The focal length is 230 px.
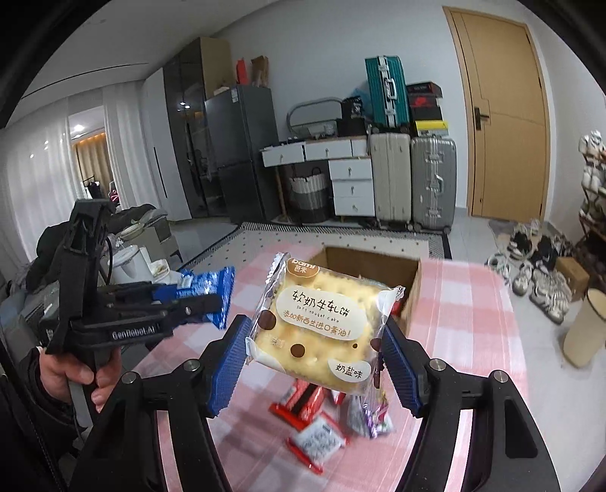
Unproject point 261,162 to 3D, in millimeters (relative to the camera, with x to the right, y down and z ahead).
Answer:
(-529, -1012, 2194)

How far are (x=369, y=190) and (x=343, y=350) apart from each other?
6.258 feet

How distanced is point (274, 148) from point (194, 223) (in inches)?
69.51

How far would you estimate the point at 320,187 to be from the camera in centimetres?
208.5

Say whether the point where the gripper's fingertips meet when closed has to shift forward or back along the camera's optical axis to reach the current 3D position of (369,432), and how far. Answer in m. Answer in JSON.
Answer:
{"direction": "forward", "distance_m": 0.079}

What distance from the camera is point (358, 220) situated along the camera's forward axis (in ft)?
6.879

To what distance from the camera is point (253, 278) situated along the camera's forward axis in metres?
0.608

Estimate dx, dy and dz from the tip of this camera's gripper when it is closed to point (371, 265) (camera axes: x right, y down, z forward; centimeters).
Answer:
(11.6, -2.7, 32.8)

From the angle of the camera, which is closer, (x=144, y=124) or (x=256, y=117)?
(x=256, y=117)

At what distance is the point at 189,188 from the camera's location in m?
2.773

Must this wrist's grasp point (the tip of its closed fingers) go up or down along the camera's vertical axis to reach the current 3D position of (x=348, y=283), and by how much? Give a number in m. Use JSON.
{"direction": "up", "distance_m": 0.025}

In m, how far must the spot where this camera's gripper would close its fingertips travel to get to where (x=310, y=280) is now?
0.030

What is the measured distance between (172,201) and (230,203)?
131.7 centimetres

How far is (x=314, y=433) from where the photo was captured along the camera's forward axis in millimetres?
230

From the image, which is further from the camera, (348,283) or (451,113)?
(451,113)

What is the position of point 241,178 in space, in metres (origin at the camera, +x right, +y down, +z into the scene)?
(-0.753, -0.866, 2.256)

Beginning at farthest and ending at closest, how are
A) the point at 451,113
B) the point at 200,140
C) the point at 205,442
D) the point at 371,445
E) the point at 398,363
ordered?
the point at 200,140
the point at 451,113
the point at 371,445
the point at 398,363
the point at 205,442

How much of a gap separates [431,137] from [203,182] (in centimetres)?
262.3

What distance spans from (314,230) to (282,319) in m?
1.999

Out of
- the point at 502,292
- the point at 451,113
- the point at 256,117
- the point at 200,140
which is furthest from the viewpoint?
the point at 200,140

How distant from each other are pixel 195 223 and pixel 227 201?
85.1 cm

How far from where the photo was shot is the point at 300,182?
2.028 meters

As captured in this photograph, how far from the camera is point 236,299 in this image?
0.536 metres

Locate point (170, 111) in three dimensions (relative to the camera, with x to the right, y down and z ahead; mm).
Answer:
(-1918, -2007, 2203)

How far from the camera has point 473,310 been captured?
382 millimetres

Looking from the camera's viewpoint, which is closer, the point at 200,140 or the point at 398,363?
the point at 398,363

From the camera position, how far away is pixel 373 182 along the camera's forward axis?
1793 mm
